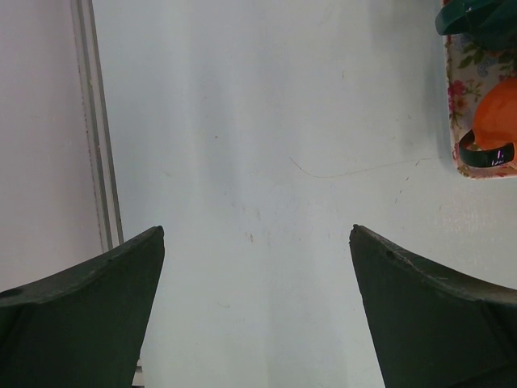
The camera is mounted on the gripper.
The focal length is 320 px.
Where does the dark green mug sit, left or right, with respect to the gripper?
right
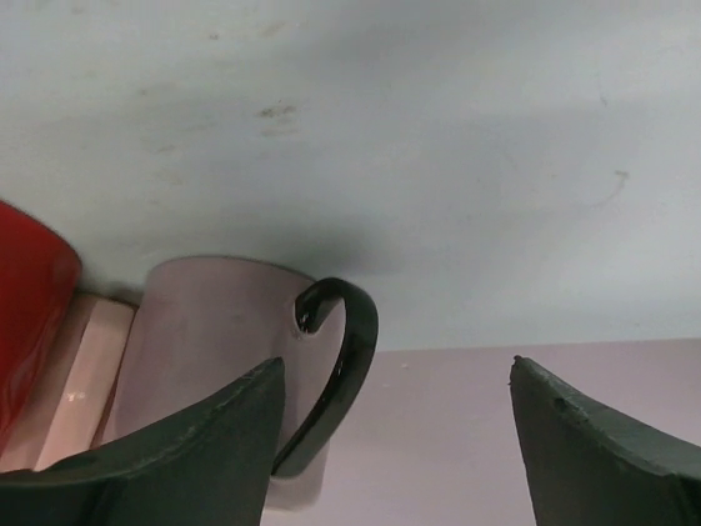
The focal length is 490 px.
Where does the dark handle sit, left or right, with respect to the gripper?
left
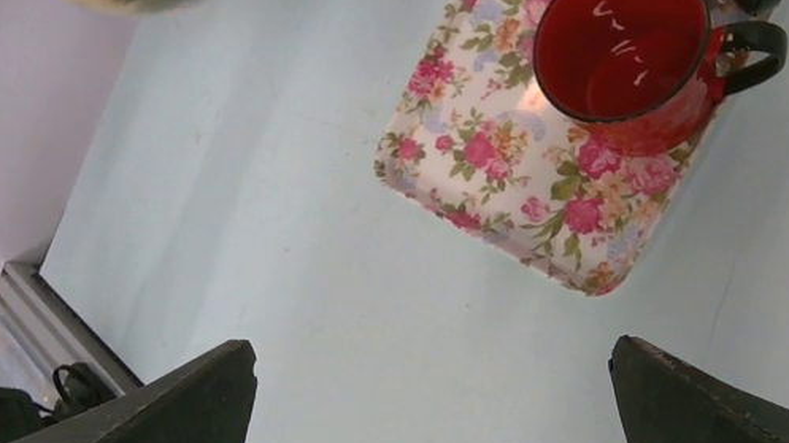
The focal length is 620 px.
Where does the red mug sit, left or right, with respect to the gripper?
right
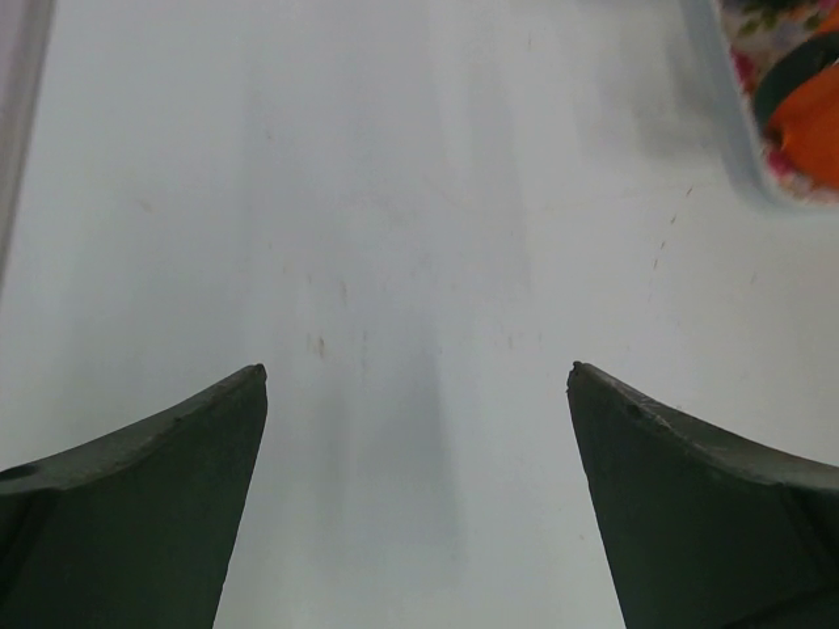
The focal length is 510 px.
Where does the floral tray at (x=758, y=36) sit, left or right, with respect to the gripper?
right
